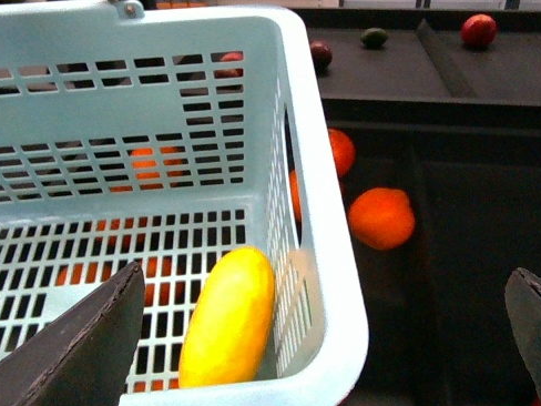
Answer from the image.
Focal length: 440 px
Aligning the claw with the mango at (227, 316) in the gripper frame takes 0.047 metres left and 0.146 metres down.
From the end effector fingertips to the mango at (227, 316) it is 0.199 metres.
